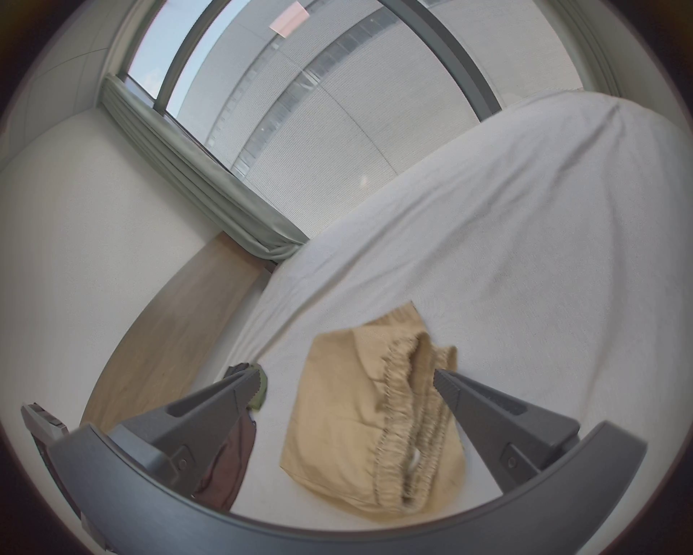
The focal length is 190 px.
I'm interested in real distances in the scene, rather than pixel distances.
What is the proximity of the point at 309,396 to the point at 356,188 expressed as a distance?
1073mm

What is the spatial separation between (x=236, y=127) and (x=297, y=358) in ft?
4.313

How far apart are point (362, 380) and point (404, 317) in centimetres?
10.2

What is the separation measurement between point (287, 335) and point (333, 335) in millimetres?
262

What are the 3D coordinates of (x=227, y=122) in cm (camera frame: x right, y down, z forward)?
(-73.8, -96.2, 82.2)

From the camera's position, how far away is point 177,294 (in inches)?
30.24

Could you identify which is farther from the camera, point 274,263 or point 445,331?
point 274,263

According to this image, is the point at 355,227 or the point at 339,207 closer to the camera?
the point at 355,227

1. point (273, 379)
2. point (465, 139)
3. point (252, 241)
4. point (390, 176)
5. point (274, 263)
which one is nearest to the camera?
point (273, 379)

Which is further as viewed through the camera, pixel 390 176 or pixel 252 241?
pixel 252 241

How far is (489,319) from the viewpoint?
0.176 m

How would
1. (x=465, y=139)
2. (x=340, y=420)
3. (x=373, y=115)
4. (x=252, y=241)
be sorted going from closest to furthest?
(x=340, y=420) → (x=465, y=139) → (x=373, y=115) → (x=252, y=241)

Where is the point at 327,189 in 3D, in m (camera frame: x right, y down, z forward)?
(-0.115, -0.535, 1.070)

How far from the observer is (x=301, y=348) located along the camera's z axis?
0.410 metres

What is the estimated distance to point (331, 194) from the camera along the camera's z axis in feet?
3.561

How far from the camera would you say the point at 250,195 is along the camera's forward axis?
103.5cm

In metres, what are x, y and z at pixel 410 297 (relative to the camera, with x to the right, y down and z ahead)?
(0.102, 0.030, 0.288)

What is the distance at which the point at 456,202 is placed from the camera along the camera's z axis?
0.354m

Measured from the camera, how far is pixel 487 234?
0.246 m

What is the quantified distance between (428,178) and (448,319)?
1.734 ft

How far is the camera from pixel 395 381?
0.169m

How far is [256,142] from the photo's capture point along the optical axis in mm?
908

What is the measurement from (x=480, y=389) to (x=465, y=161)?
62.9 cm
